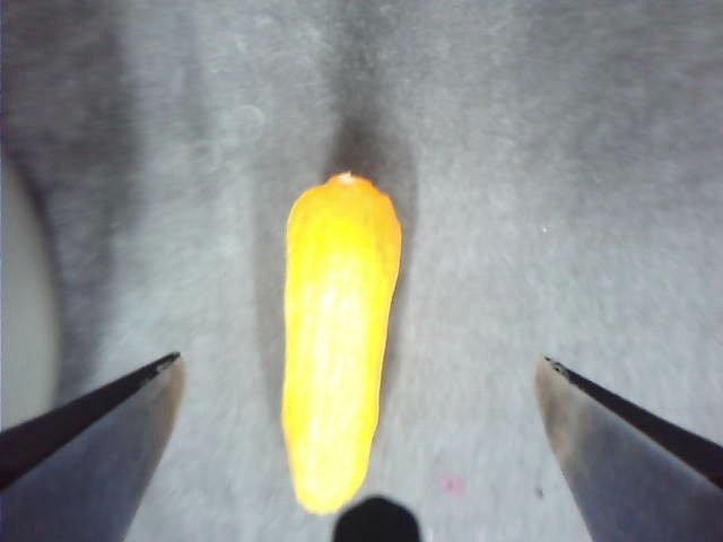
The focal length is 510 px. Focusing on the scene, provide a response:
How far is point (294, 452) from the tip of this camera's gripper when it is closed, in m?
0.086

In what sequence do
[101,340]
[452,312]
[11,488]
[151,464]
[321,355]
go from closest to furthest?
[11,488], [151,464], [321,355], [452,312], [101,340]

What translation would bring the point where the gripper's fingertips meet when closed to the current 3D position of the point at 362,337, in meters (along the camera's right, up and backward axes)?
(-0.003, 0.001, -0.052)

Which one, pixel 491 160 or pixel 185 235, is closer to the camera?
pixel 491 160

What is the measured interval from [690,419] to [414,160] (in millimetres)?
152

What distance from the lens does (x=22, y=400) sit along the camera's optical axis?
19.8cm

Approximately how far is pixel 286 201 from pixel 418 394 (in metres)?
0.101

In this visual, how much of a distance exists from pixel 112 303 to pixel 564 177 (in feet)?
0.670

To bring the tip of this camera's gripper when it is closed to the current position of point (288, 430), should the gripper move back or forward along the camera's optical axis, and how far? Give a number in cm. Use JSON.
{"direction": "forward", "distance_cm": 6.9}

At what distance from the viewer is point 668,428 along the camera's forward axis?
96 millimetres

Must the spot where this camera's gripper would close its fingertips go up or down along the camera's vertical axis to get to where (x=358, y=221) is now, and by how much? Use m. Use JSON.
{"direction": "up", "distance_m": 0.043}

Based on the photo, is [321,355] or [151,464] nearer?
[151,464]

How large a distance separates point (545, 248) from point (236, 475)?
0.173 metres

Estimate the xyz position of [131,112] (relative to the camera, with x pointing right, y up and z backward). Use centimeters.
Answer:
(-10.3, 6.8, -22.1)

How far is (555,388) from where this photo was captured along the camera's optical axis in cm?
12.2

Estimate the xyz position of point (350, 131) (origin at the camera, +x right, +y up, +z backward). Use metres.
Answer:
(-0.008, 0.056, -0.208)

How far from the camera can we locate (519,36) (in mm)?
193

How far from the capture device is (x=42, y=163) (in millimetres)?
231

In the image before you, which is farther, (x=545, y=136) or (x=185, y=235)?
(x=185, y=235)

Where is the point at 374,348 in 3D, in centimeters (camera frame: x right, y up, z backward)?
(0.1, -3.0, -19.0)

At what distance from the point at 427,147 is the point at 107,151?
14.0 cm

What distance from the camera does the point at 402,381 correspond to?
0.221 metres

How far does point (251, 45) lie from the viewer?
0.687 feet

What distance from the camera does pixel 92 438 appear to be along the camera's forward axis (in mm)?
89

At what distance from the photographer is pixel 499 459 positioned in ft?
0.719

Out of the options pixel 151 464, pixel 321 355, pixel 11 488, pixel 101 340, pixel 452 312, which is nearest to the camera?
pixel 11 488

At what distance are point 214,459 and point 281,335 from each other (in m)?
0.070
